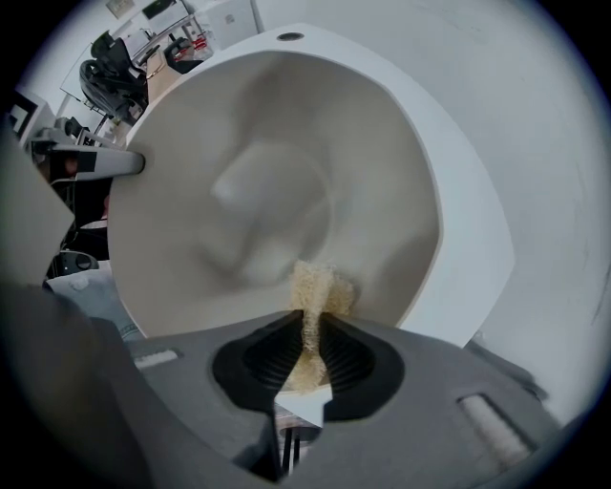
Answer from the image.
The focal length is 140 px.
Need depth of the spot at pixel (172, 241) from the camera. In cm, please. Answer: 14.9 centimetres
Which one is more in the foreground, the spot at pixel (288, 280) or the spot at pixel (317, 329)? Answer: the spot at pixel (317, 329)
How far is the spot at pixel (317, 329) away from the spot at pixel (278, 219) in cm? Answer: 12.2 centimetres
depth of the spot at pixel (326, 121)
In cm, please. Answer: 13.8 centimetres
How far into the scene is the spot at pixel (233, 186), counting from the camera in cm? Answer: 16.4 centimetres
